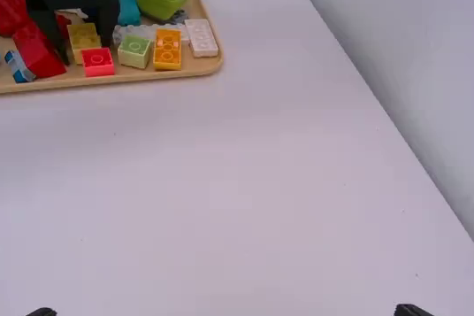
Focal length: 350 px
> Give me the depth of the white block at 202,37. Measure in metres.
0.456
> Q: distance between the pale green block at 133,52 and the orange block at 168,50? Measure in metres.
0.041
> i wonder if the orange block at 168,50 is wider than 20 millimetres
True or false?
true
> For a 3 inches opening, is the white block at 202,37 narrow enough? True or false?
true
